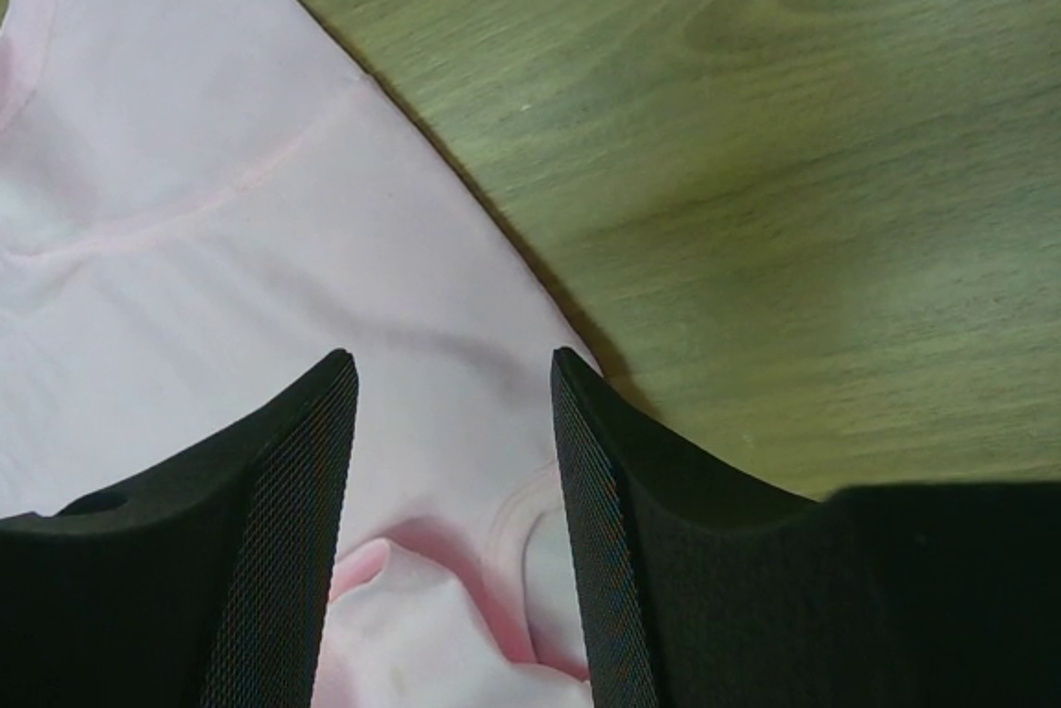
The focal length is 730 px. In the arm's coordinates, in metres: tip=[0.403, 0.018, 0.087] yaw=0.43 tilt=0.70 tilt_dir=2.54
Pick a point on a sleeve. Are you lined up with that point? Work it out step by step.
Sleeve: pixel (151, 68)
Where the gripper would land if it went straight down: (552, 276)
Gap right in the image ≈ -0.139 m
Gap up in the image ≈ 0.058 m
Image right, in the arm's axes = (cos(yaw), sin(yaw)) = (cos(0.43), sin(0.43)) = (0.909, 0.417)
Image up, in the arm's axes = (-sin(yaw), cos(yaw)) = (-0.417, 0.909)
Move = gap right × image right + gap up × image up = -0.139 × (0.909, 0.417) + 0.058 × (-0.417, 0.909) = (-0.151, -0.005) m
Goal = tip + move = (0.403, 0.018) + (-0.151, -0.005) = (0.252, 0.013) m
Distance to move = √((-0.151)² + (-0.005)²) = 0.151 m
Lined up (within 0.02 m)? 0.151 ≥ 0.02, so no
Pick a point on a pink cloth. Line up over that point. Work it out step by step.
Pink cloth: pixel (208, 206)
Where the gripper would land if it went straight down: (552, 276)
Gap right in the image ≈ -0.123 m
Gap up in the image ≈ 0.012 m
Image right, in the arm's axes = (cos(yaw), sin(yaw)) = (cos(0.43), sin(0.43)) = (0.909, 0.417)
Image up, in the arm's axes = (-sin(yaw), cos(yaw)) = (-0.417, 0.909)
Move = gap right × image right + gap up × image up = -0.123 × (0.909, 0.417) + 0.012 × (-0.417, 0.909) = (-0.117, -0.040) m
Goal = tip + move = (0.403, 0.018) + (-0.117, -0.040) = (0.286, -0.022) m
Distance to move = √((-0.117)² + (-0.040)²) = 0.124 m
Lined up already (within 0.02 m)? 0.124 ≥ 0.02, so no
